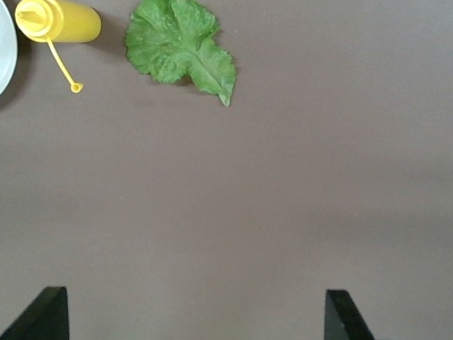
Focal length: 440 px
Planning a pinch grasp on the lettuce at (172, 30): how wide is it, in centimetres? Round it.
14 cm
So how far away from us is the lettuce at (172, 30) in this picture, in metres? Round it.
0.56 m
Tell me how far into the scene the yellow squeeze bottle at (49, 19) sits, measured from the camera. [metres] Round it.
0.43 m
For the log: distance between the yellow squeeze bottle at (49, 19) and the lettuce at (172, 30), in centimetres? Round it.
17 cm
